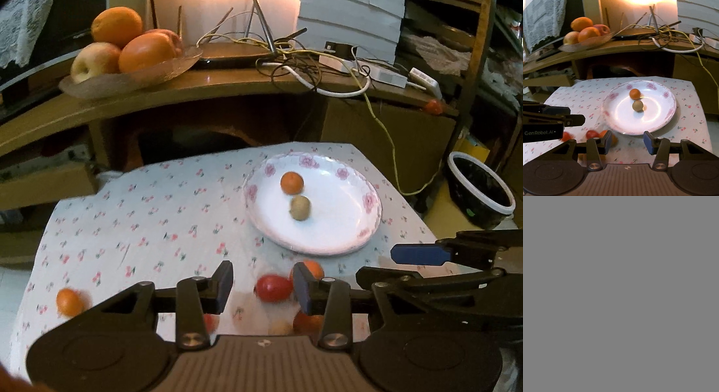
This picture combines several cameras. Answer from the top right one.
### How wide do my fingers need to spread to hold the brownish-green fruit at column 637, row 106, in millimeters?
approx. 27 millimeters

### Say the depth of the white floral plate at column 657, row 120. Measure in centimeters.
approx. 24.1 centimeters

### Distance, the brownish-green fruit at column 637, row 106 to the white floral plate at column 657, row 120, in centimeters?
approx. 5.9 centimeters

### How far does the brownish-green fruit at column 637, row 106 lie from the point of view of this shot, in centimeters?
approx. 26.3 centimeters

